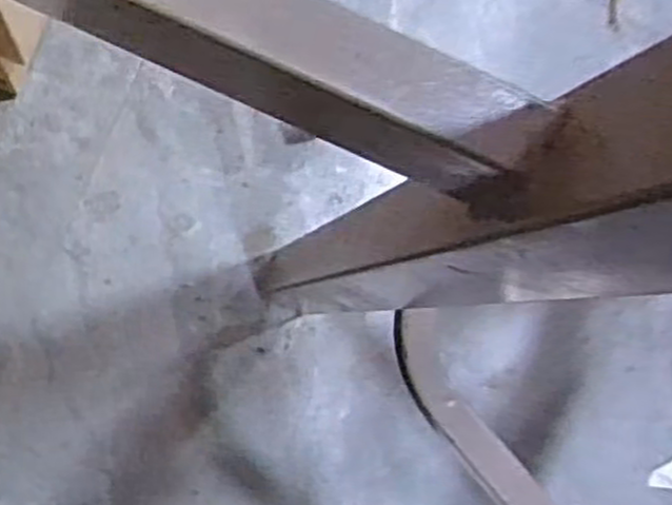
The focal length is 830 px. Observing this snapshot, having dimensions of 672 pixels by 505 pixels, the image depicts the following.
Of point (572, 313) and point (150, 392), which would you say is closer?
point (150, 392)

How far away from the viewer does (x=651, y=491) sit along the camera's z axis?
69.6 centimetres

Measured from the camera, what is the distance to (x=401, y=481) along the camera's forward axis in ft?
2.150

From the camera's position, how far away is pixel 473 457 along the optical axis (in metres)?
0.428

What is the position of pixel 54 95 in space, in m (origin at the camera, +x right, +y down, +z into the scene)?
(-0.212, -0.119, 0.624)

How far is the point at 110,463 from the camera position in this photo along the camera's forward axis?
1.995ft

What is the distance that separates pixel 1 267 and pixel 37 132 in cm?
10.6

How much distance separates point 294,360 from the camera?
0.647m

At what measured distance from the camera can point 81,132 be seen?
0.626 meters

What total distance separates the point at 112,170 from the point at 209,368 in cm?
16.8

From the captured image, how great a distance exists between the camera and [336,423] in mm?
651

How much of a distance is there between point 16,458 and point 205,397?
15.2 cm

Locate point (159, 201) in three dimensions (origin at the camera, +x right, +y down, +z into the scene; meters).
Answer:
(-0.134, -0.039, 0.633)

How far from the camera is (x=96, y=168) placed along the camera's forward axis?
62.5 centimetres

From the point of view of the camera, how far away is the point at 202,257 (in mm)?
640

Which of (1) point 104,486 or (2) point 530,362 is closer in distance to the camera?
(1) point 104,486

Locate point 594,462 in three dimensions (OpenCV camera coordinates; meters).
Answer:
(0.206, 0.170, 0.695)

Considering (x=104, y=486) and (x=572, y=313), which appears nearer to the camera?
(x=104, y=486)

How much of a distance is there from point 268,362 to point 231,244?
95 millimetres

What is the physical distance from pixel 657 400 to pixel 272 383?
317 mm

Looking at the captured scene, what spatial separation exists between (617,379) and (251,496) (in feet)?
1.031
